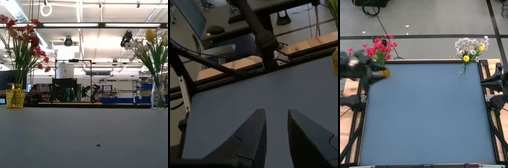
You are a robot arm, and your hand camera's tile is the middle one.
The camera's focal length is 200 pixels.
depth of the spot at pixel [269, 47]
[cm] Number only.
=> 80.4
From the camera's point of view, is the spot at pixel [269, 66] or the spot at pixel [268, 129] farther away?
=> spot at pixel [269, 66]
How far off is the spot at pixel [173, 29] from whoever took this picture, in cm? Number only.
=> 419.9
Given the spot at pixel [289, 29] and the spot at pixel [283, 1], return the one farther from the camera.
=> spot at pixel [289, 29]
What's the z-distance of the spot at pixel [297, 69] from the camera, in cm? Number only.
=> 85.3
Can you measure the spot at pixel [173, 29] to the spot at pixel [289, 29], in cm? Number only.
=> 249.0
